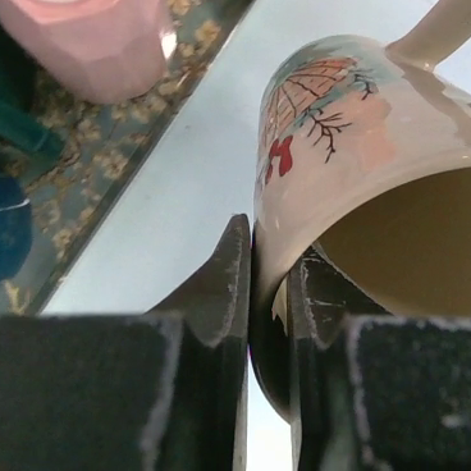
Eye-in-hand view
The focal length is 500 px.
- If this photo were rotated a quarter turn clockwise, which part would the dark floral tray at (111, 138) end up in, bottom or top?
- Top.
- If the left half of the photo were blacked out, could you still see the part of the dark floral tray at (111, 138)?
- No.
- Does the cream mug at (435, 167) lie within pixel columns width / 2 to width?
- Yes.
